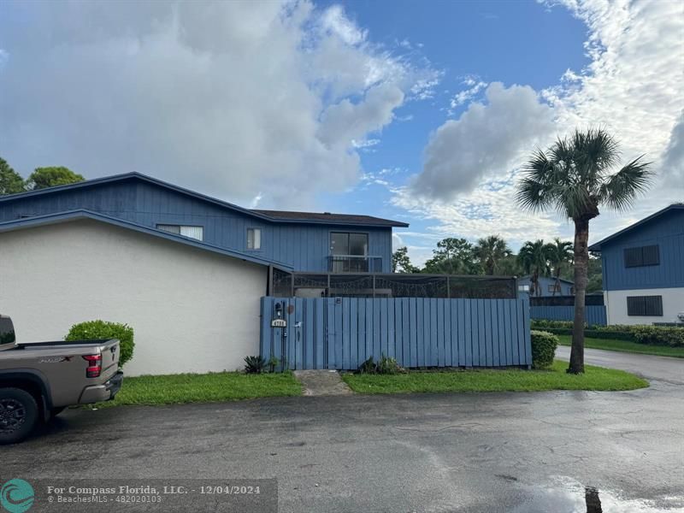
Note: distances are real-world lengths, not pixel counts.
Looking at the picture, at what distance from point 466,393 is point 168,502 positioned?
6.67m

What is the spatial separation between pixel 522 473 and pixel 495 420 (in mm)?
2265

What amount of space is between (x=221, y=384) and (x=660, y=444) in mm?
7757

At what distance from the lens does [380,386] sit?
936 cm

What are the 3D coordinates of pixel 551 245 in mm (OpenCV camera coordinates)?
(19380, -987, 38188)

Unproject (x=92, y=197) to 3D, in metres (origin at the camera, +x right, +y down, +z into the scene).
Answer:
(-10.71, -2.52, 17.78)

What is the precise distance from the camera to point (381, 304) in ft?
36.9

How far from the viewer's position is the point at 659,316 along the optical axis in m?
23.4

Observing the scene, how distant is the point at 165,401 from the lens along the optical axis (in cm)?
774

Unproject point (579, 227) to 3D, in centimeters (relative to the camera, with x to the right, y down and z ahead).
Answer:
(681, -82, 1187)

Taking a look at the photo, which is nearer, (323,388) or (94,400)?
(94,400)

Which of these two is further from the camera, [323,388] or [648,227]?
[648,227]

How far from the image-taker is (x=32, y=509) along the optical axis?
12.3ft

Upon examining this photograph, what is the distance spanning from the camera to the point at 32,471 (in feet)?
14.9

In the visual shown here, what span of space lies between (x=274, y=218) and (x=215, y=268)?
913cm

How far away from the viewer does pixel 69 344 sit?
6.63 meters

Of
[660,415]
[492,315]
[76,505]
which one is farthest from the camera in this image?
[492,315]

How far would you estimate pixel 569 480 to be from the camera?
448 centimetres

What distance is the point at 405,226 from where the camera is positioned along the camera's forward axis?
21.7 metres

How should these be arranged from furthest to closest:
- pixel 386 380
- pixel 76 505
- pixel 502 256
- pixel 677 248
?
pixel 502 256, pixel 677 248, pixel 386 380, pixel 76 505

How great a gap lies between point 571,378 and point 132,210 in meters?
17.6

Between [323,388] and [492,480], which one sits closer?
[492,480]

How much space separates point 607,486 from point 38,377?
22.9ft
